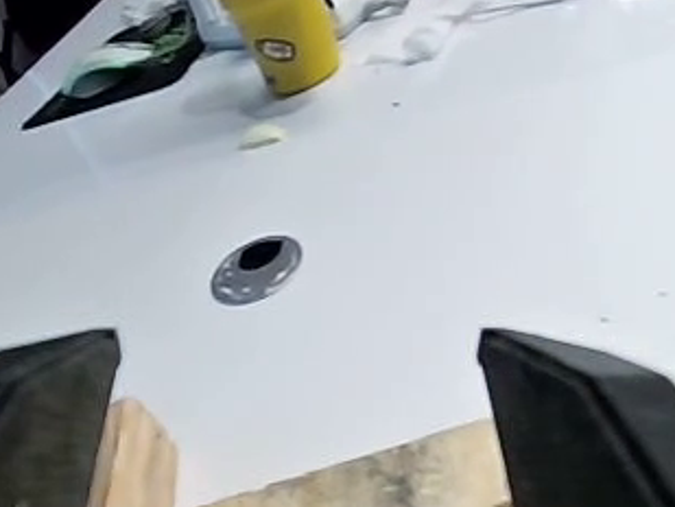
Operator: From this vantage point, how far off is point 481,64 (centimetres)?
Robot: 49.0 cm
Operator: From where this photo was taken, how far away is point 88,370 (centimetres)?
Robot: 8.5 cm
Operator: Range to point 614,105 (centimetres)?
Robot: 38.9 cm
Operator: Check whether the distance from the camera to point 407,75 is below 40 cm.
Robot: Nope
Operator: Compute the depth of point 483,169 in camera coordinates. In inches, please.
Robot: 15.2 in
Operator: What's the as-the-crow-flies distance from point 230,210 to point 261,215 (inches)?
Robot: 1.3 in
